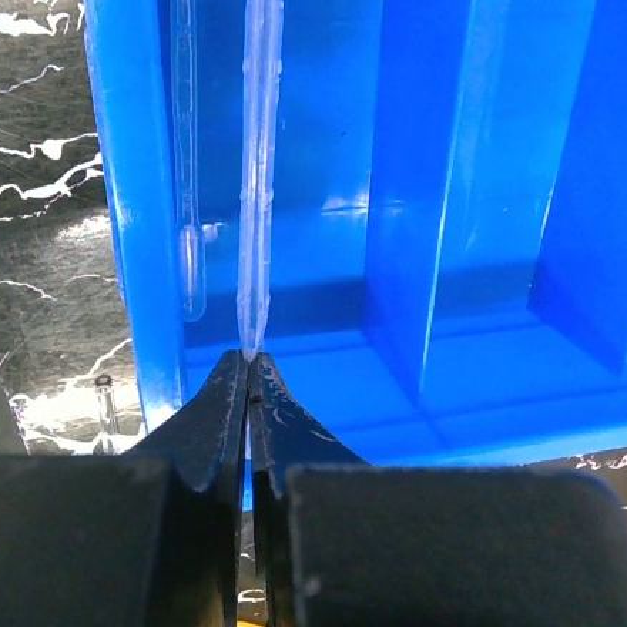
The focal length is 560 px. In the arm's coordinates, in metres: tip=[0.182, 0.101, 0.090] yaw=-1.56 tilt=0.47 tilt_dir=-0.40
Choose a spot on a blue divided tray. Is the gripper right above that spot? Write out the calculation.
Blue divided tray: pixel (131, 228)
Spot straight below the gripper: (210, 256)
Error right in the image: about -0.028 m
Error up in the image: about 0.039 m
Image right, in the arm's axes = (cos(yaw), sin(yaw)) = (cos(-1.56), sin(-1.56)) = (0.011, -1.000)
Image up, in the arm's axes = (-sin(yaw), cos(yaw)) = (1.000, 0.011)
Move = error right * image right + error up * image up = -0.028 * (0.011, -1.000) + 0.039 * (1.000, 0.011) = (0.039, 0.028) m
Goal = tip + move = (0.182, 0.101) + (0.039, 0.028) = (0.221, 0.129) m
Distance to move = sqrt(0.039^2 + 0.028^2) = 0.048 m
Lined up (within 0.02 m)? 0.048 >= 0.02, so no
